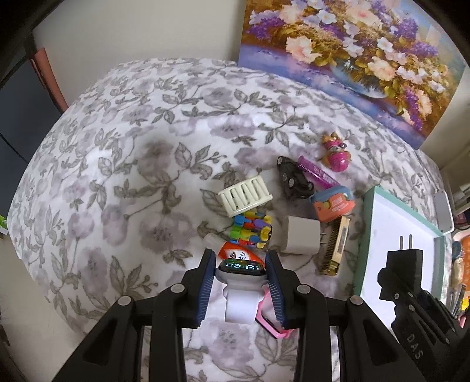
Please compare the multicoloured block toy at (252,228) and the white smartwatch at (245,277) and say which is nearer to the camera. white smartwatch
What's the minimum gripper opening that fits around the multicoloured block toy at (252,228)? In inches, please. 1.6
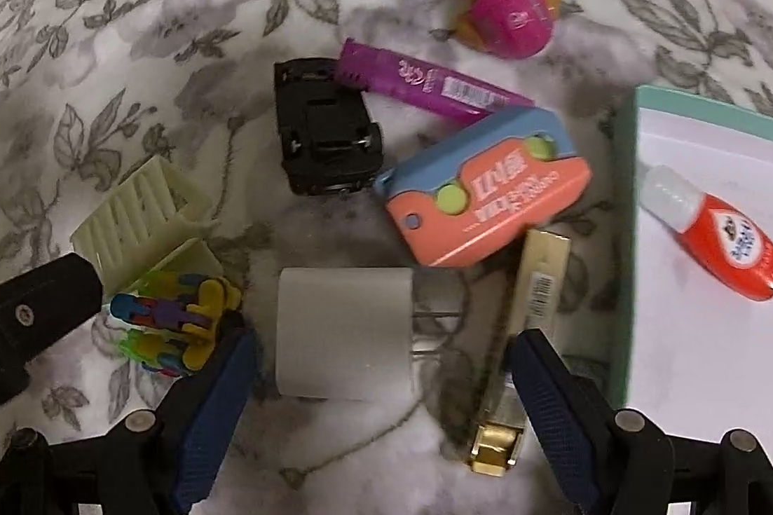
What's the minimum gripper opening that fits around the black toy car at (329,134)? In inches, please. 1.3
